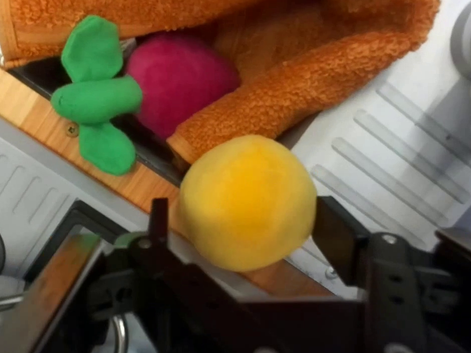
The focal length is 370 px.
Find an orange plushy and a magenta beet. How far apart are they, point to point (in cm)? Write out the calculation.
Orange plushy: pixel (248, 200), depth ≈ 14.8 cm
Magenta beet: pixel (178, 75), depth ≈ 19.4 cm
Gap in the image plane ≈ 7.0 cm
Depth gap = 19.4 − 14.8 = 4.6 cm
Total distance = √(gap in the image plane² + depth gap²) = √(7.0² + 4.6²) = 8.4 cm
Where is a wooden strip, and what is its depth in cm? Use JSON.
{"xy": [18, 108], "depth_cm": 19.0}
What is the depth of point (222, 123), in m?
0.18
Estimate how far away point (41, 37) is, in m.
0.17
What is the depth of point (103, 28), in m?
0.17
